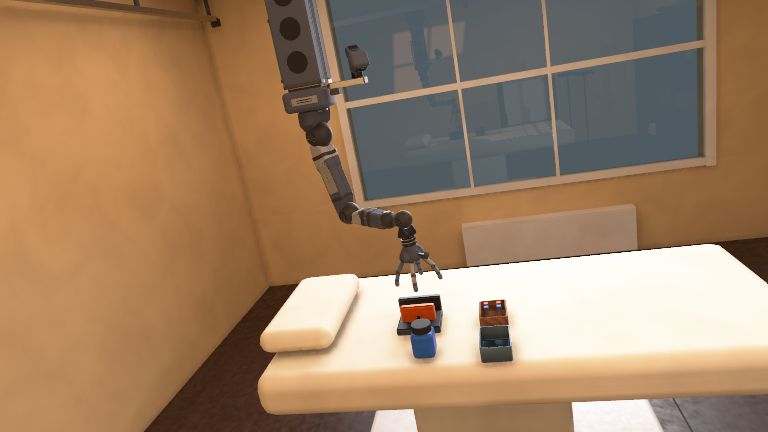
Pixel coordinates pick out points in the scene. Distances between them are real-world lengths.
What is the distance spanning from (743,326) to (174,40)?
3952mm

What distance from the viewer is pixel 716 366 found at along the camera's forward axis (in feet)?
5.315

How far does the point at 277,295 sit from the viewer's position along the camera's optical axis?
15.546 feet

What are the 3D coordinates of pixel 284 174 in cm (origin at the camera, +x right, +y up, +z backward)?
(-89.7, 37.4, -461.4)

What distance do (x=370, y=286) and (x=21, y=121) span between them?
191.2cm

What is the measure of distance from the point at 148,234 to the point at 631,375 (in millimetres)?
2913

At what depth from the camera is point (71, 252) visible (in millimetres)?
2727

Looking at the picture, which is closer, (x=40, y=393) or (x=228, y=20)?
(x=40, y=393)

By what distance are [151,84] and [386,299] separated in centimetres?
238.9

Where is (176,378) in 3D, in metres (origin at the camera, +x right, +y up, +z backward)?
(-1.398, -1.095, -3.447)

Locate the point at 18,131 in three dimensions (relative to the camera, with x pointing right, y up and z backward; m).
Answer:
(-1.790, 0.414, -2.505)

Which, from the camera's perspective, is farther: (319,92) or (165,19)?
(165,19)

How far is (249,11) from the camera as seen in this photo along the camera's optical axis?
166.43 inches

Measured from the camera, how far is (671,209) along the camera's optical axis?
4.148m

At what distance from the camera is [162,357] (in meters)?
3.335

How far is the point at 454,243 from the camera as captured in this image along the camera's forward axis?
454.5 centimetres

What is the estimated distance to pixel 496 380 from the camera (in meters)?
1.764

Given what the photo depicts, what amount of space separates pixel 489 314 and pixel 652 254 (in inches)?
34.96

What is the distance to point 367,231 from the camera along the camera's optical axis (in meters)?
4.648

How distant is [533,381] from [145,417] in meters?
2.488

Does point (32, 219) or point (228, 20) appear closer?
point (32, 219)

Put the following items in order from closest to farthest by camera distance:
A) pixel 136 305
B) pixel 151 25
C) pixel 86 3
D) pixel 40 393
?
pixel 40 393, pixel 86 3, pixel 136 305, pixel 151 25

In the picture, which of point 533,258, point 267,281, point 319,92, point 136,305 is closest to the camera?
point 319,92
